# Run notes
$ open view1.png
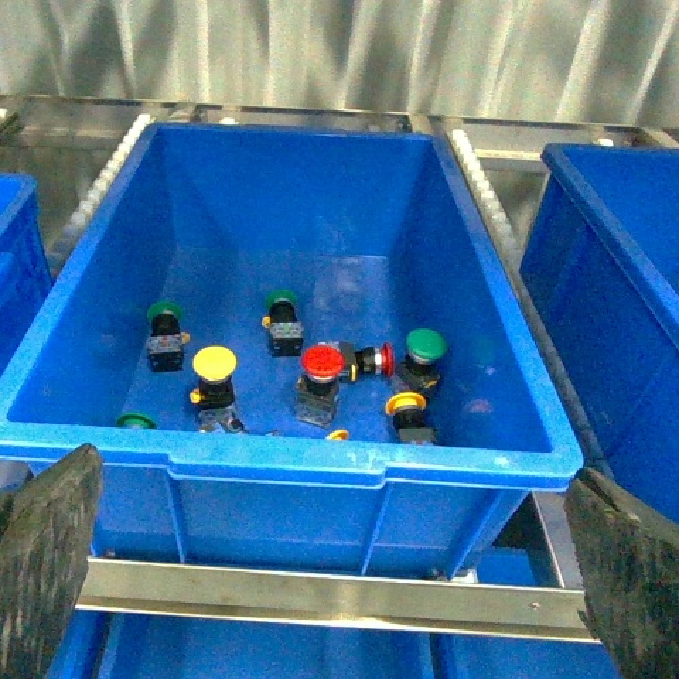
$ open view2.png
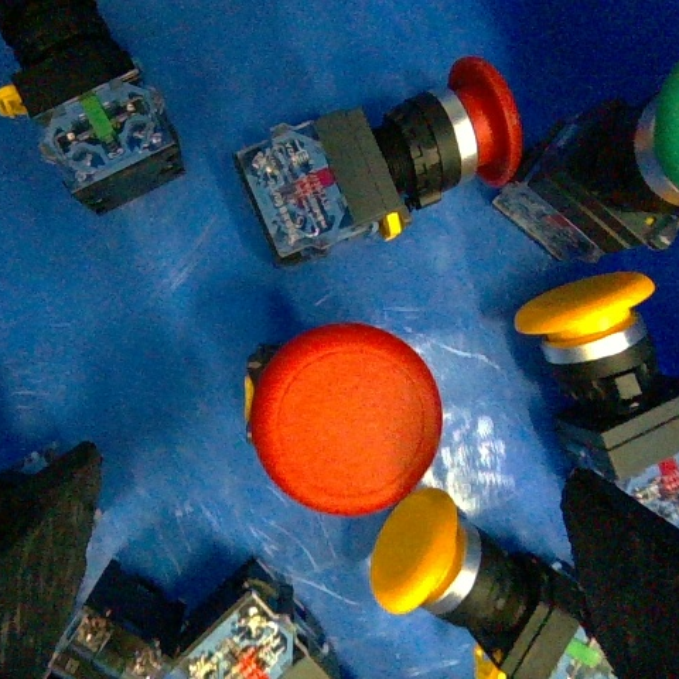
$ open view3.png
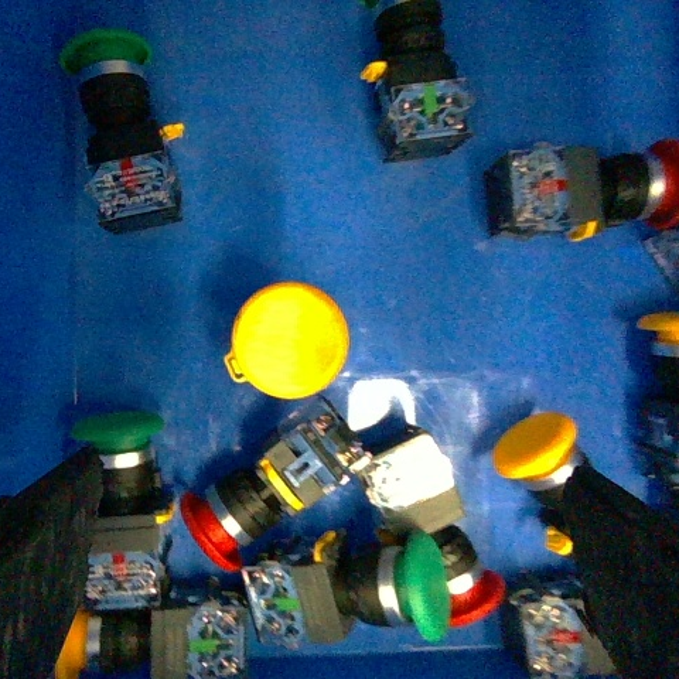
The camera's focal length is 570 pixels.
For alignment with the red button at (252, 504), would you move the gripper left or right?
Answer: left
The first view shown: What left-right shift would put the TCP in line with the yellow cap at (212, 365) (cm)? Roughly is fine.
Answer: left by 7 centimeters
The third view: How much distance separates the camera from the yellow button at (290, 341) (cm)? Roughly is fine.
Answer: 18 centimeters
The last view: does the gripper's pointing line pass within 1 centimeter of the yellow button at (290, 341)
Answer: no
